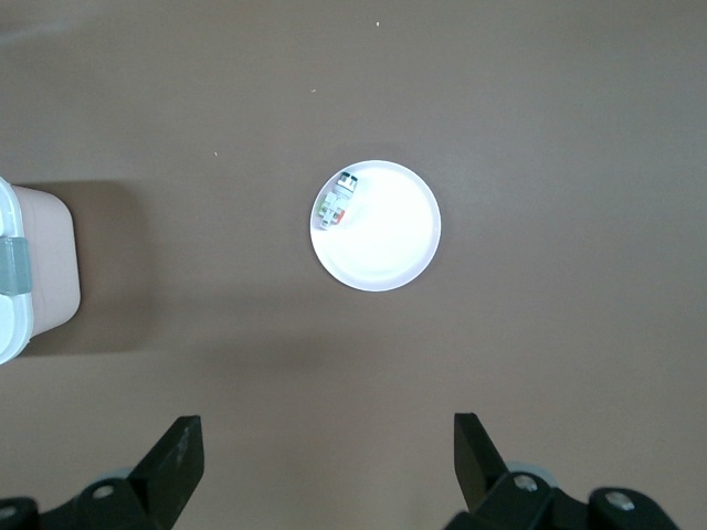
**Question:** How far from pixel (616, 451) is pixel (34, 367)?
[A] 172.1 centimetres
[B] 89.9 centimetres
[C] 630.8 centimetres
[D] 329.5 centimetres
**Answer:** [B]

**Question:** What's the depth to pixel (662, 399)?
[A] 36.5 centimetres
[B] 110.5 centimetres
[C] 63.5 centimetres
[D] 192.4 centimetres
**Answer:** [C]

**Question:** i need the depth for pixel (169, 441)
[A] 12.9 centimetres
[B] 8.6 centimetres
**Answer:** [A]

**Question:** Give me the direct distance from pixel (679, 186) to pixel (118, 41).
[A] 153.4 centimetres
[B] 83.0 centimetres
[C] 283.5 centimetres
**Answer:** [B]

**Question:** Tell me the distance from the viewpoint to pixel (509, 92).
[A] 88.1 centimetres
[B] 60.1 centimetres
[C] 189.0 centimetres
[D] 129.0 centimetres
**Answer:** [B]

